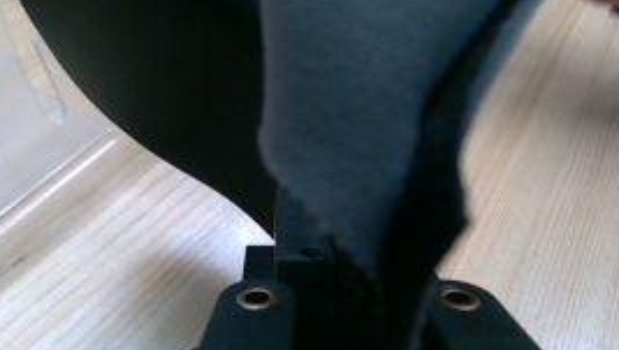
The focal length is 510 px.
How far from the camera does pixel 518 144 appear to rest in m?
0.317

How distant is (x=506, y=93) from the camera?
0.350 meters

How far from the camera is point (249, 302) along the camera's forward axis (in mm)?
76

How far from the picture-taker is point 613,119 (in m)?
0.336

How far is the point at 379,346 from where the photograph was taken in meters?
0.071

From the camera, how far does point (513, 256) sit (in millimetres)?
263

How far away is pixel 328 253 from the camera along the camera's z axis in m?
0.088

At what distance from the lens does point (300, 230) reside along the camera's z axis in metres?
0.095

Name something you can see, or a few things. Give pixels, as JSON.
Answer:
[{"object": "sheet", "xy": [367, 86]}]
